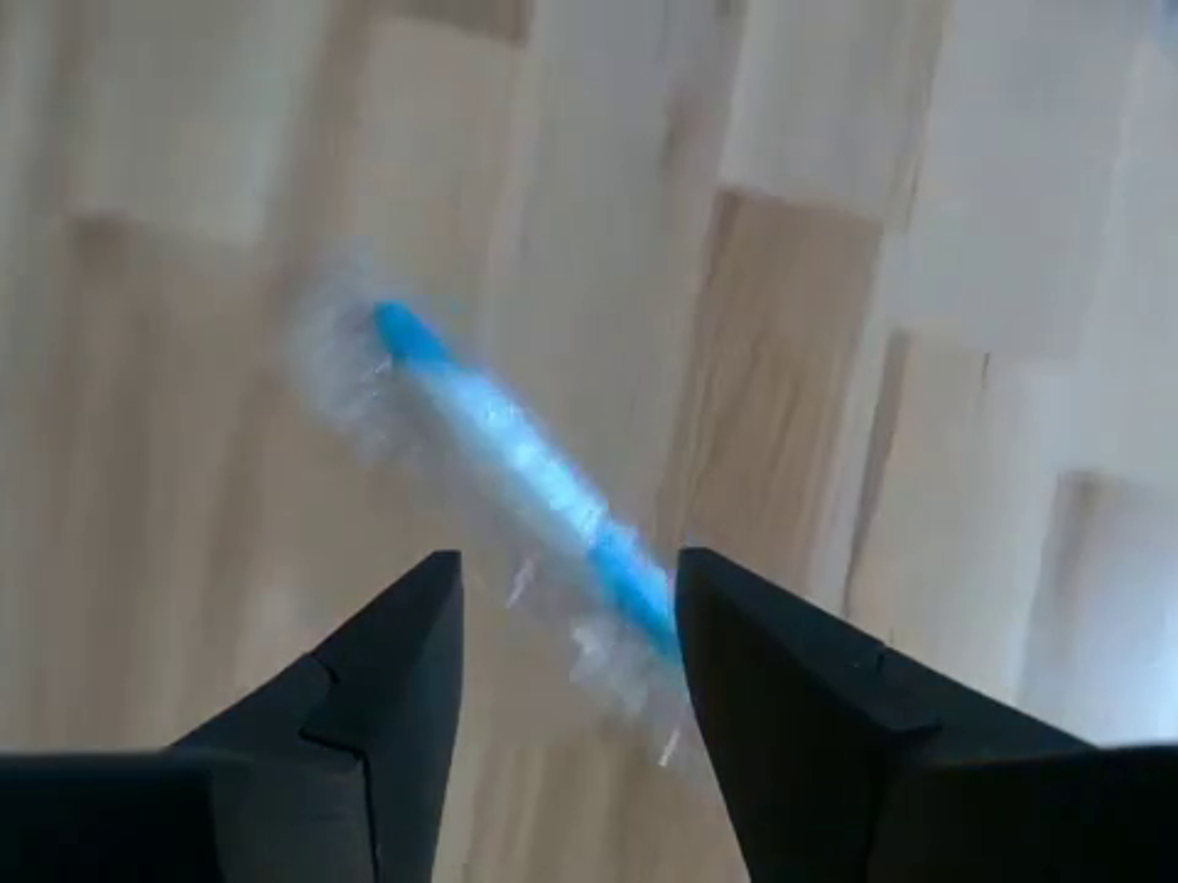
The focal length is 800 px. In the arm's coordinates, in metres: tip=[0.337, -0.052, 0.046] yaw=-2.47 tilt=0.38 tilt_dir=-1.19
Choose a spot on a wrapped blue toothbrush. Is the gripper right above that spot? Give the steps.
Wrapped blue toothbrush: at (504, 477)
Spot straight below the gripper: (525, 532)
Gap right in the picture ≈ -0.004 m
Gap up in the picture ≈ 0.012 m
Picture right, in the arm's axes = (cos(yaw), sin(yaw)) = (cos(-2.47), sin(-2.47)) = (-0.783, -0.622)
Picture up, in the arm's axes = (-sin(yaw), cos(yaw)) = (0.622, -0.783)
Move = gap right × picture right + gap up × picture up = -0.004 × (-0.783, -0.622) + 0.012 × (0.622, -0.783) = (0.011, -0.007) m
Target = tip + move = (0.337, -0.052) + (0.011, -0.007) = (0.348, -0.059) m
Length of the move = √(0.011² + (-0.007)²) = 0.013 m
Lined up (within 0.02 m)? 0.013 < 0.02, so yes
